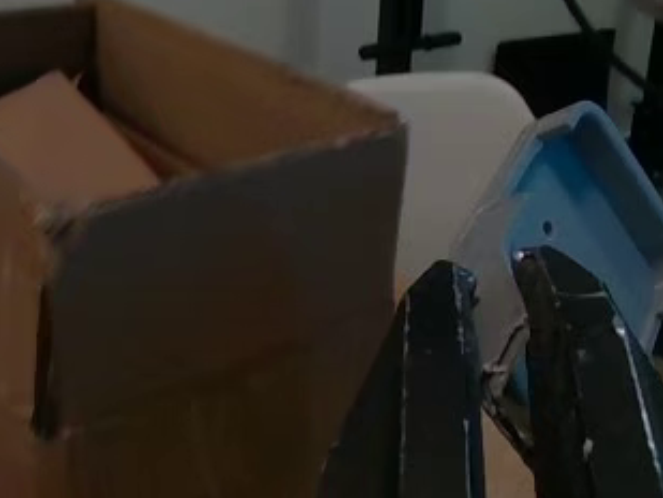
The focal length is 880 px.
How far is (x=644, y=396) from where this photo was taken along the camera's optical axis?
0.253 ft

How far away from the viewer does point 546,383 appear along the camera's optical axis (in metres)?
0.09

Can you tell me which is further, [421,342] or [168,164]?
[168,164]

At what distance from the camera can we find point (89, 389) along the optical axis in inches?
8.54

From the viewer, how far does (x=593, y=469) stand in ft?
0.23

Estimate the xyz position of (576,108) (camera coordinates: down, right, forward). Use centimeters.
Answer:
(-2.4, 4.3, 14.8)

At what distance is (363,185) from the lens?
25.0 cm

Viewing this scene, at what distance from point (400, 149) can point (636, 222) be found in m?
0.10

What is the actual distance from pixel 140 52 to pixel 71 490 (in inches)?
7.57

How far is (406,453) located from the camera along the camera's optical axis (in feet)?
0.24

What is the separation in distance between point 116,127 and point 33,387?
184 mm

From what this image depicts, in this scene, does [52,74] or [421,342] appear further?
[52,74]

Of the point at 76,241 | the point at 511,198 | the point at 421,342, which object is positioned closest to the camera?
the point at 421,342

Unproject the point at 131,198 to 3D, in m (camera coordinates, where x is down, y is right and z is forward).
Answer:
(-0.012, -0.045, 0.202)

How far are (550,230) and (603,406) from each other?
0.07m

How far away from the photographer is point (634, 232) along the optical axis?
167 mm

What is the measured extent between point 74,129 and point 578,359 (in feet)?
1.00

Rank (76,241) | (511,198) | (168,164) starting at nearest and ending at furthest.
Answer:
1. (511,198)
2. (76,241)
3. (168,164)

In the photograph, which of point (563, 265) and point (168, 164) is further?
point (168, 164)

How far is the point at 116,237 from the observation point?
203 millimetres

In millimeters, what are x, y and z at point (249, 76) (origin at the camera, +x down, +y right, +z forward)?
(-59, -27, 297)

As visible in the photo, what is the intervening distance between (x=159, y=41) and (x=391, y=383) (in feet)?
0.94

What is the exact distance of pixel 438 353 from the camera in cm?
8.6
